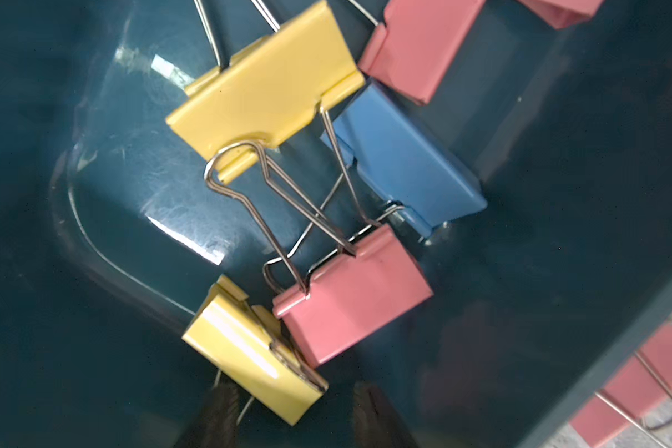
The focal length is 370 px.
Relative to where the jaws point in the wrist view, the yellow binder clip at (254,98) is 6 cm up.
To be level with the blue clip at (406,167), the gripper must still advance 5 cm.
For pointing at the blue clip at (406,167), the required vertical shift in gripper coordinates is up.
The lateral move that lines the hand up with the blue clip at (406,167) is 3 cm to the right.
